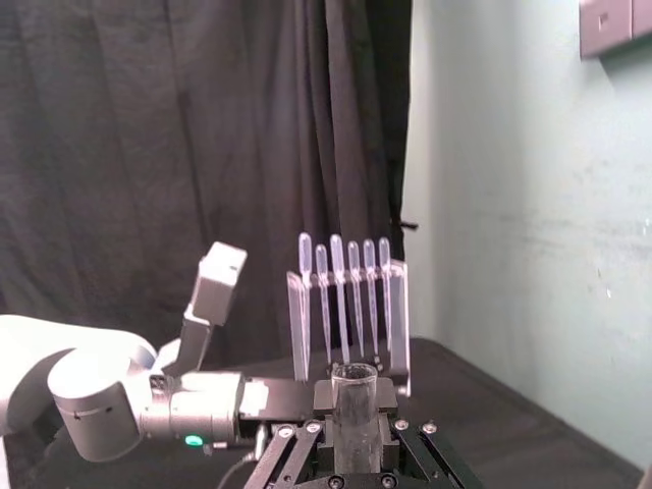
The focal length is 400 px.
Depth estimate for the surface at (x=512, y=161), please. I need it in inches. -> 34.9 inches, roughly.
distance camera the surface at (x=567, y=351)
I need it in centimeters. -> That's 80.0 centimeters.
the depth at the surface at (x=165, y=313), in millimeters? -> About 1182 millimeters.
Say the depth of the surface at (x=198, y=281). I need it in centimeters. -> I'd say 26.2 centimeters.
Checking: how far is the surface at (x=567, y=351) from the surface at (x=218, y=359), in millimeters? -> approx 925 millimeters
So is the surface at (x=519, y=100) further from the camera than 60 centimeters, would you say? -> yep
